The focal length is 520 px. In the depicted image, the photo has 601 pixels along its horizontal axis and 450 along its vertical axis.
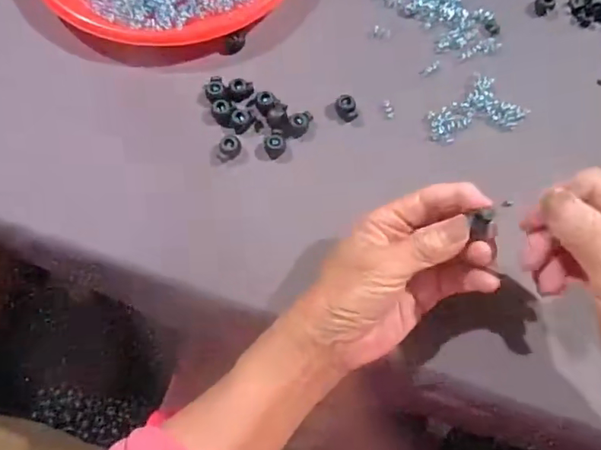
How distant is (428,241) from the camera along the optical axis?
29.1 centimetres

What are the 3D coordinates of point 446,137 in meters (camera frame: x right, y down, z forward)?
(0.107, -0.065, 0.384)

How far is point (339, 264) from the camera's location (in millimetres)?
311

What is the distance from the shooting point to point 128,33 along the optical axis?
0.393m

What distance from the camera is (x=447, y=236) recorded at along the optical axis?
291 mm

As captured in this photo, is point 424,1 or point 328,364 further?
point 424,1

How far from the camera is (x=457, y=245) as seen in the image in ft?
0.949

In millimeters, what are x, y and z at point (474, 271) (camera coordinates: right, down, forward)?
(101, 27, 304)

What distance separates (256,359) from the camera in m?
0.312

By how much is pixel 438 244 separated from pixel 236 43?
22.7cm

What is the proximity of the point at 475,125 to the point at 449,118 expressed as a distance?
0.019 metres

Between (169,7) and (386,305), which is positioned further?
(169,7)

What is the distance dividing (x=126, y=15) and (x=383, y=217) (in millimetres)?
254

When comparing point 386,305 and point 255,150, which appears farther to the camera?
point 255,150

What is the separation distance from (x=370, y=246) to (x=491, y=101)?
0.546 feet

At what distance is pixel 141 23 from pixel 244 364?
26.6cm

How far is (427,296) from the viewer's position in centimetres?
32.3

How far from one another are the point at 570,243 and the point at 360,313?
114 millimetres

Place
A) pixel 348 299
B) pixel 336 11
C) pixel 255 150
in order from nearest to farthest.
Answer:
pixel 348 299, pixel 255 150, pixel 336 11

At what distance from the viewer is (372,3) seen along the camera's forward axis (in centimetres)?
42.0

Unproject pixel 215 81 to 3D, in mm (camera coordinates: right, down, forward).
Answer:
(-63, -106, 386)

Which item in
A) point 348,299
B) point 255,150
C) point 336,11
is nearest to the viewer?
point 348,299

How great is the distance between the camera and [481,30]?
0.415m
